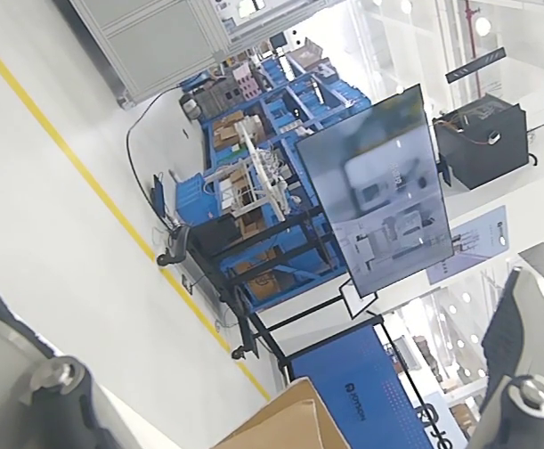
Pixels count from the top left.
What's the distance to the surface at (103, 28) from the camera position? Reply in plain English. The surface at (103, 28) appears at a camera distance of 2.74 meters.
Along the camera's depth axis, how much farther is the surface at (139, 83) than the surface at (151, 376)? Reply in plain English. The depth of the surface at (139, 83) minus the depth of the surface at (151, 376) comes out to 0.94 meters.
Estimate depth: the surface at (51, 211). Reply in plain English. From the viewpoint of this photo, the surface at (51, 211) is 1.83 meters away.
How much distance separates the camera from the surface at (416, 143)? Reply in plain English. By my estimate, the surface at (416, 143) is 2.17 meters from the camera.
I want to know how far the surface at (452, 353) is from the surface at (507, 158). Reply in plain English. From the surface at (452, 353) to the surface at (507, 158) it is 4.85 meters.
Need depth of the surface at (507, 158) from the camera. Reply in plain English. The surface at (507, 158) is at a depth of 2.98 meters.
Quick one: depth of the surface at (452, 353)? Reply in plain English. The surface at (452, 353) is at a depth of 6.82 meters.
